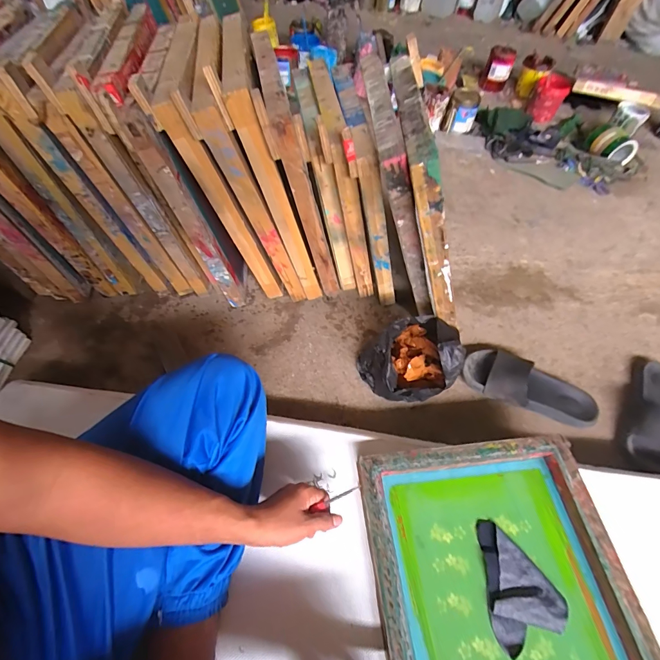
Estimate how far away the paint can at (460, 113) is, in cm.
134.1
